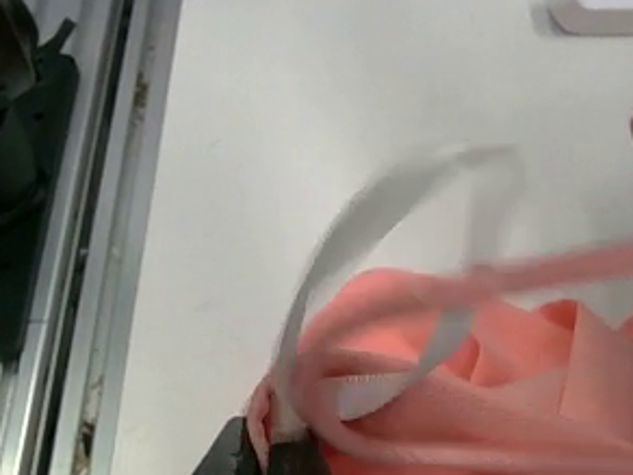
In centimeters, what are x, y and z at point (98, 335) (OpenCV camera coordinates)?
(-10.7, 4.8, 41.8)

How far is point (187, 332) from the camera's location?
413 millimetres

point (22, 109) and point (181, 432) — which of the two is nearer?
point (181, 432)

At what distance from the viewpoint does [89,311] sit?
0.427 meters

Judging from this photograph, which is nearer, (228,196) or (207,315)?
(207,315)

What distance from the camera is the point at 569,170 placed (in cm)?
46.5

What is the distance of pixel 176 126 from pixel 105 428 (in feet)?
0.604

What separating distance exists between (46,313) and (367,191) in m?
0.175

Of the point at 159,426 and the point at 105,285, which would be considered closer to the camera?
the point at 159,426

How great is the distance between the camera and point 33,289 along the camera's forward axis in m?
0.427

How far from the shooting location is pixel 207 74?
1.695 feet

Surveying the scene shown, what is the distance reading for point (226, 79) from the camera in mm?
514

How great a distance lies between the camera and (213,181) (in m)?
0.469

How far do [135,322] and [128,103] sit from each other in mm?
157

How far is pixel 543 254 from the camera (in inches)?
17.06

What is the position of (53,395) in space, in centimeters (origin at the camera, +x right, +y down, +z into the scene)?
(-12.6, 7.6, 40.3)

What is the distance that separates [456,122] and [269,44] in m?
0.125
